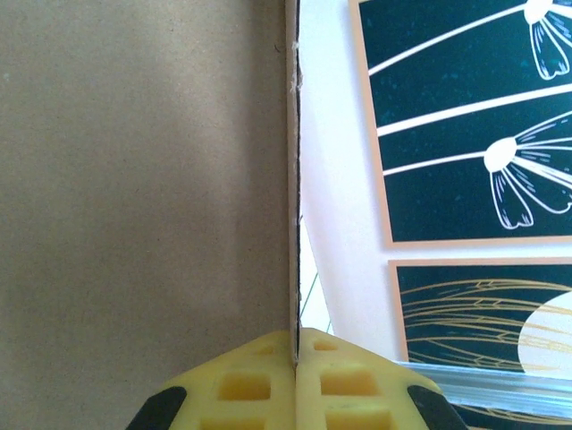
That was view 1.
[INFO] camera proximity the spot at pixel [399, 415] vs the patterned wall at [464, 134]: The spot at pixel [399, 415]
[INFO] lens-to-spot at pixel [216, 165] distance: 117 mm
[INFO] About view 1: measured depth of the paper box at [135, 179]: 121 mm
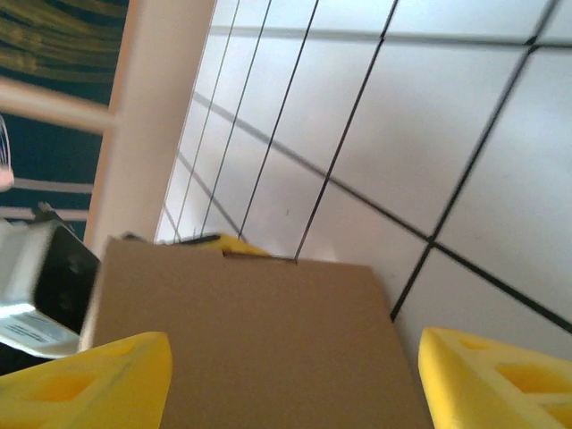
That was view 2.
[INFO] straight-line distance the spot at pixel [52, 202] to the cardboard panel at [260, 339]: 632 mm
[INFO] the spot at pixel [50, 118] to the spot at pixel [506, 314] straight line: 669 mm
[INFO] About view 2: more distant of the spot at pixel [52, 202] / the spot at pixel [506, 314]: The spot at pixel [52, 202]
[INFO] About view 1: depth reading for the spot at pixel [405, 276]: 532 mm
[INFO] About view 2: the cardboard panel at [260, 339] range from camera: 145 mm
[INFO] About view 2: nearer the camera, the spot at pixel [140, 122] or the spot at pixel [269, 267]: The spot at pixel [269, 267]
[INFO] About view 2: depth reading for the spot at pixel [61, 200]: 628 mm
